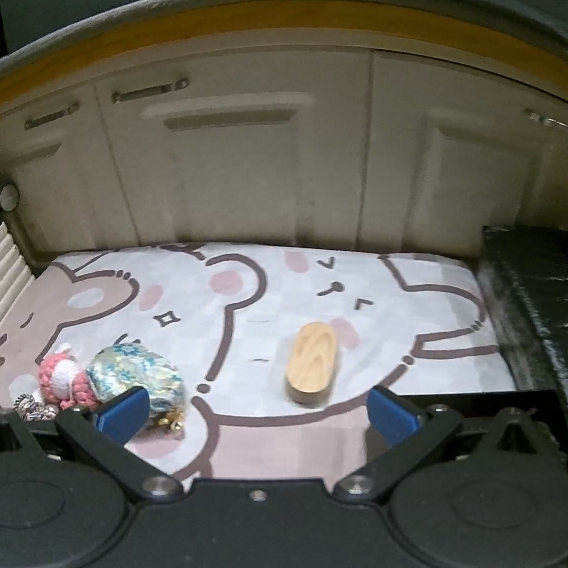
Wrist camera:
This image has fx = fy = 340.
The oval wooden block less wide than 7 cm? yes
